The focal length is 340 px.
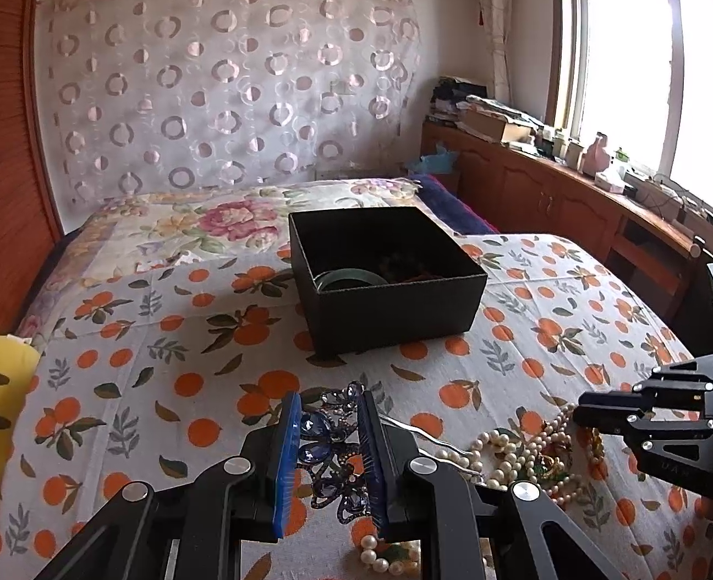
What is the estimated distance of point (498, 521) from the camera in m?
0.06

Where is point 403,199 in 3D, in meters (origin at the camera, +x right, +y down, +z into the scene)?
(0.191, -0.364, 1.319)

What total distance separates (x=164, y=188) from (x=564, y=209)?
2177 mm

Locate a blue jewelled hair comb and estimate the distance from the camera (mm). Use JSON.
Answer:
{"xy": [327, 451], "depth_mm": 116}

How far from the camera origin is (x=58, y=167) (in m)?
1.36

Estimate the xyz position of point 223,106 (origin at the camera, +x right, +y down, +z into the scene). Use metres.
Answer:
(-0.744, -1.091, 1.658)

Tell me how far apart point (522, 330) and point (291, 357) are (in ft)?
0.66

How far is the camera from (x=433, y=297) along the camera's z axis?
23.1cm

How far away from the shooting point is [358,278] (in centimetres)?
28.9

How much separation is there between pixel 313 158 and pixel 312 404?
6.836 feet

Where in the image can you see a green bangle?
(350, 275)

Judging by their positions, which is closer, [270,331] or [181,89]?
[270,331]

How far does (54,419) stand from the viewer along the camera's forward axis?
156 mm

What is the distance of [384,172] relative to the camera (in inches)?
87.20

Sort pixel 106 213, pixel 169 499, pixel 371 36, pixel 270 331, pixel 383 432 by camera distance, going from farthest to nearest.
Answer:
1. pixel 371 36
2. pixel 106 213
3. pixel 270 331
4. pixel 383 432
5. pixel 169 499

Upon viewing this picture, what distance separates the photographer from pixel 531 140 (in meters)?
1.60

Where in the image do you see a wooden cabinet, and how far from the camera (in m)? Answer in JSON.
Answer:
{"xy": [577, 206], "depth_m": 1.222}

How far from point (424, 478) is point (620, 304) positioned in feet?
1.36

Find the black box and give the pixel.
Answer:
[385, 278]

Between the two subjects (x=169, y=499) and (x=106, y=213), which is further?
(x=106, y=213)

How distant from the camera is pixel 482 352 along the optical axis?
0.828 feet
